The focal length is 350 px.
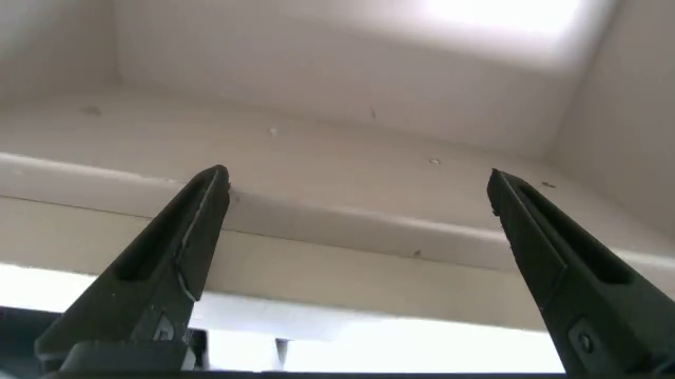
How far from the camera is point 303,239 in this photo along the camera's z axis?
14.4cm

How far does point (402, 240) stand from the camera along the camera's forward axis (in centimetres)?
14.4

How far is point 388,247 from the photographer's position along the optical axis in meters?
0.147
